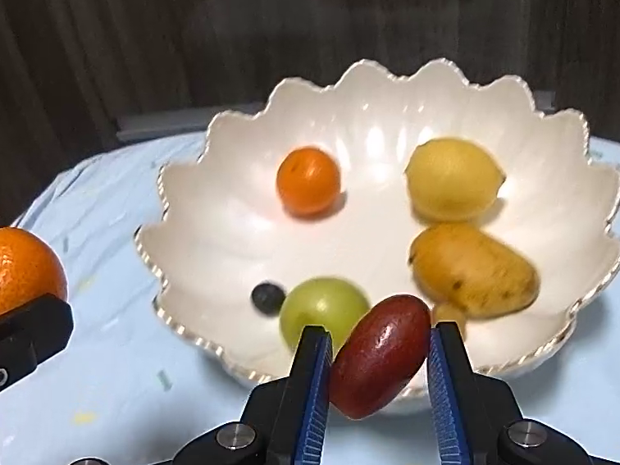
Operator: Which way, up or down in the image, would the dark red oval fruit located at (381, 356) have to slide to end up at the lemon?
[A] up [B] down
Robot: [A] up
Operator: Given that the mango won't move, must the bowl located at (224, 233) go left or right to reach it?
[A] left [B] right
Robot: [B] right
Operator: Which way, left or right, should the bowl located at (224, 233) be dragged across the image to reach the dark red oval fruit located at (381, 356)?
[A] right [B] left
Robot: [A] right
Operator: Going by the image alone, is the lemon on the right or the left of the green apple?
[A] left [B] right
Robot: [B] right
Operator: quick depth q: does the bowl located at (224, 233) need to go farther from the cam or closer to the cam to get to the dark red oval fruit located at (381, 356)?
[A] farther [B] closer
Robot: [B] closer
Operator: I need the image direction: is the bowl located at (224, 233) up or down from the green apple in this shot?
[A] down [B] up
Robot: [B] up
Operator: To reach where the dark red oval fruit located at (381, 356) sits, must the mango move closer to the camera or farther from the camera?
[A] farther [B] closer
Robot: [B] closer
